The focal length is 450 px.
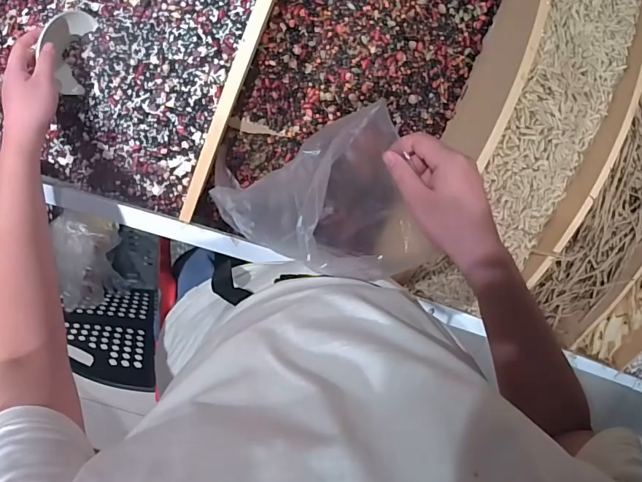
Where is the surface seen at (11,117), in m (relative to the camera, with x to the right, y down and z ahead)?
(-0.313, -0.140, 0.374)

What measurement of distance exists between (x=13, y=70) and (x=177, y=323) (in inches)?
14.57

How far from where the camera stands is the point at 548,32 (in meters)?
0.478

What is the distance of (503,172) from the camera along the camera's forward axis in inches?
22.30

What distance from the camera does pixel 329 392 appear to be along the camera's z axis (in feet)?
0.942

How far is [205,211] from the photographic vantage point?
63.7cm

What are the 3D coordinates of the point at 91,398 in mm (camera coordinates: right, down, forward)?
(-816, 575, 1392)

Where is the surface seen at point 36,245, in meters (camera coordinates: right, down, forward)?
(-0.265, 0.000, 0.361)

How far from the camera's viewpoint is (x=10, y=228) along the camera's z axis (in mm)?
348

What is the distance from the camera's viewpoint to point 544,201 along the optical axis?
0.595m

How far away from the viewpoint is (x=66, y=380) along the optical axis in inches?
13.00

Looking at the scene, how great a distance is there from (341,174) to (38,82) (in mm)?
411

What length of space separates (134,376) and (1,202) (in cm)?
60.9

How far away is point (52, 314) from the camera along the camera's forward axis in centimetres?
35.3

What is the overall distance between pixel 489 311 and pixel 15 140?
19.60 inches

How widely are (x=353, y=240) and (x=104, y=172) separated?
343 millimetres

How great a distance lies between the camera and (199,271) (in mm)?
604
